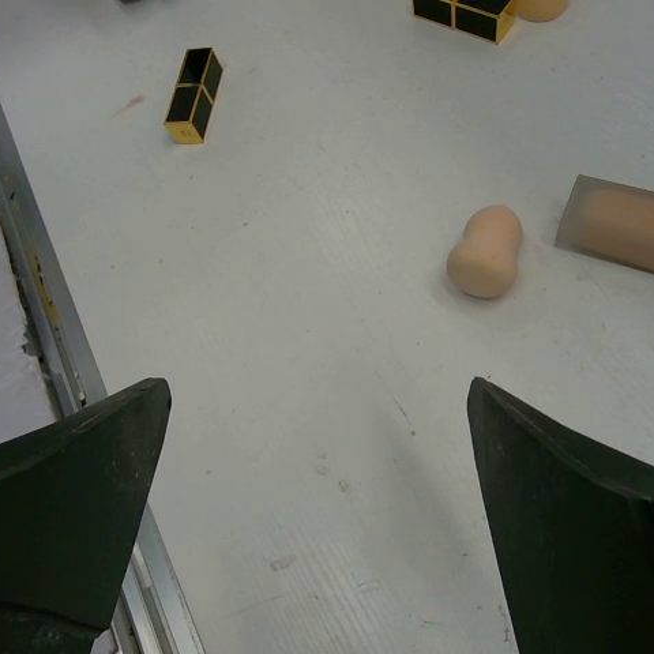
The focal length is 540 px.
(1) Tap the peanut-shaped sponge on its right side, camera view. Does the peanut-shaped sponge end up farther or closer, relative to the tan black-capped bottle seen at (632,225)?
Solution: farther
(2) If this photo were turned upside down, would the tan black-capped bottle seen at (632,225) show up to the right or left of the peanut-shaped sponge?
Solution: left
